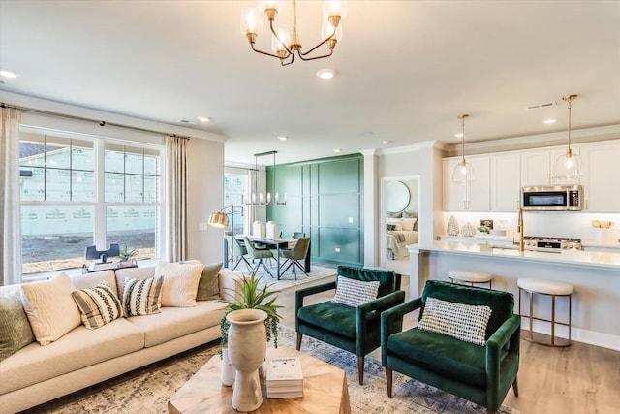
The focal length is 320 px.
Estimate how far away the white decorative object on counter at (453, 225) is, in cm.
630.5
